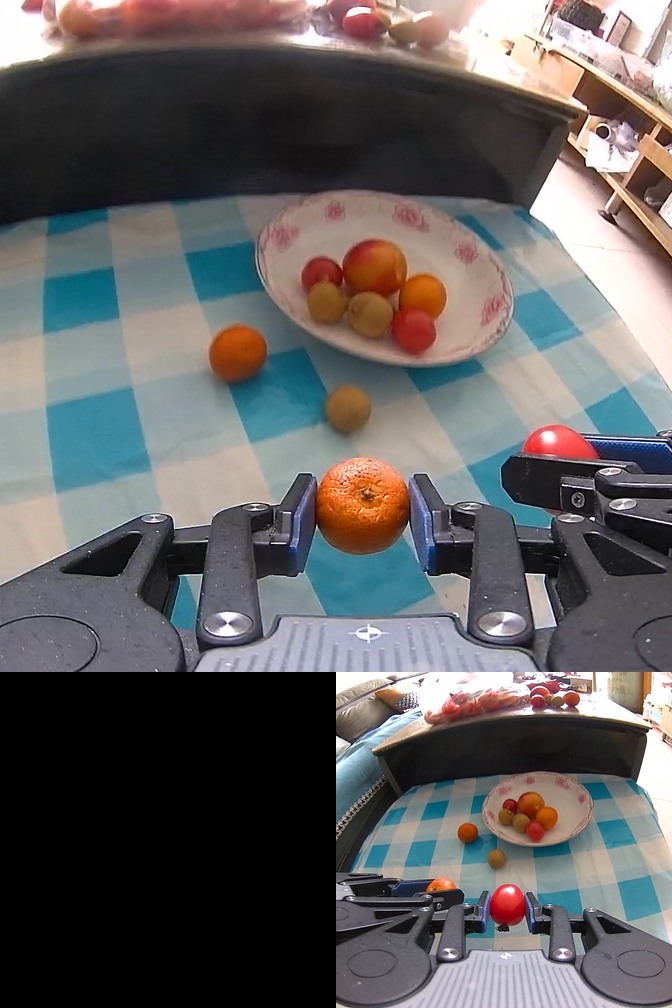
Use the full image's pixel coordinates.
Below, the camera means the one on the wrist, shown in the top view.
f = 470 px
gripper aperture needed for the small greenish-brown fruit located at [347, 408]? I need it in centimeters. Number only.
3

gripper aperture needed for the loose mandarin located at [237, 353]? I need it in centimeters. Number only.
4

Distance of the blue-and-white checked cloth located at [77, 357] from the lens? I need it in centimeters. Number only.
24

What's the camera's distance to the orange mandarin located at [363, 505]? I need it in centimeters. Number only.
14

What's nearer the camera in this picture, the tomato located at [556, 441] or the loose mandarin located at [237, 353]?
tomato

